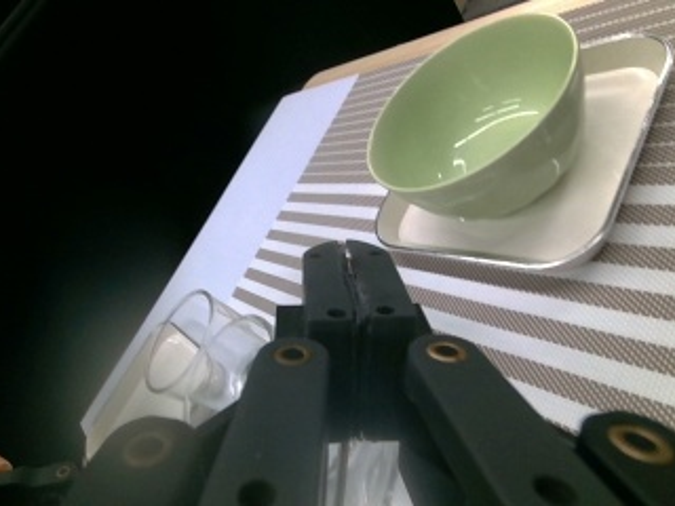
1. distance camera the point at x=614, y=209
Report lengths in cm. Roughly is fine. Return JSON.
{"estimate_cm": 22}
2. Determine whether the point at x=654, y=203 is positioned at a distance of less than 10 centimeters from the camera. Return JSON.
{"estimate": false}
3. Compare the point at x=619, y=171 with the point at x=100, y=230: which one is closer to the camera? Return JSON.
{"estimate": "point at x=619, y=171"}
